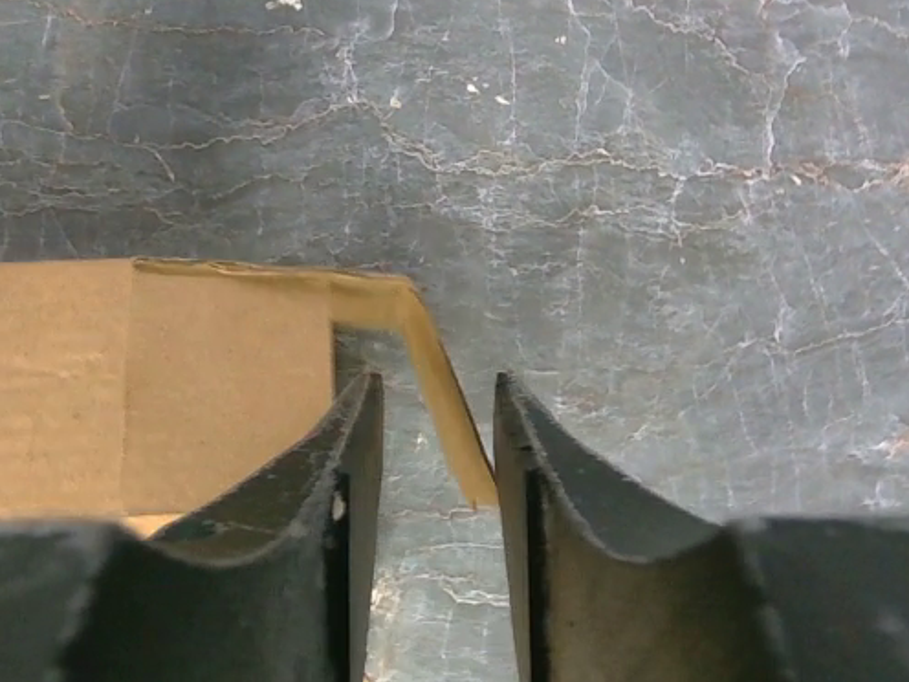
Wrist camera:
<question>Which way is the box @ (48, 380) from the gripper, left or right?</question>
<answer>Left</answer>
